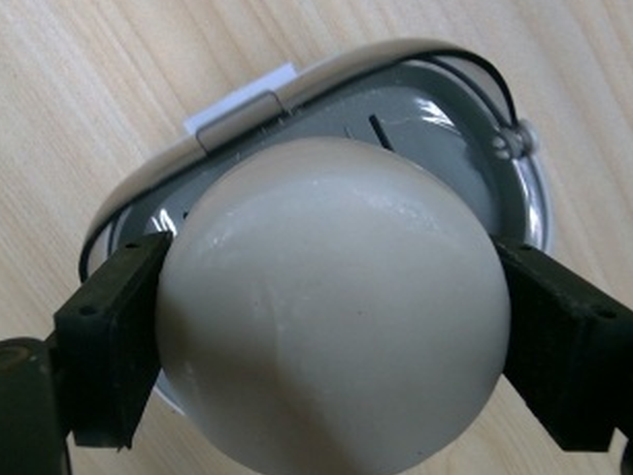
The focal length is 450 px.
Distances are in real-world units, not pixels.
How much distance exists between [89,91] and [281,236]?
126 mm

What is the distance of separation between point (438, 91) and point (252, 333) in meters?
0.118

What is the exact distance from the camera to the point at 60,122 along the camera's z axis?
15.8 centimetres

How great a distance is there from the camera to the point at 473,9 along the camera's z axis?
16.0 centimetres

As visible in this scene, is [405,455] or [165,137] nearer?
[405,455]

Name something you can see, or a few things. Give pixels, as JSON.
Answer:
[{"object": "grey oval dish", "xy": [452, 118]}]

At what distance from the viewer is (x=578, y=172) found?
179mm

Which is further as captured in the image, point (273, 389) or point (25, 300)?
point (25, 300)

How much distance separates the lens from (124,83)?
0.156 metres

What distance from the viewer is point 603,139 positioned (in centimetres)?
17.6

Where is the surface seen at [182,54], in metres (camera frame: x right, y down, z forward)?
(-0.048, -0.065, 0.156)

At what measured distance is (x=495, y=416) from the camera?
20.4 centimetres

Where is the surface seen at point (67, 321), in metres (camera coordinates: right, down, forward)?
(-0.037, 0.012, 0.063)

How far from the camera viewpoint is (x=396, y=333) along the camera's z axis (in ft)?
0.245

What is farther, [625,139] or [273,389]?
[625,139]

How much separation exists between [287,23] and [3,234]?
0.444 feet

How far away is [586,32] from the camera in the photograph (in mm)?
166

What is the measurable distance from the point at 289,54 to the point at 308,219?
108mm
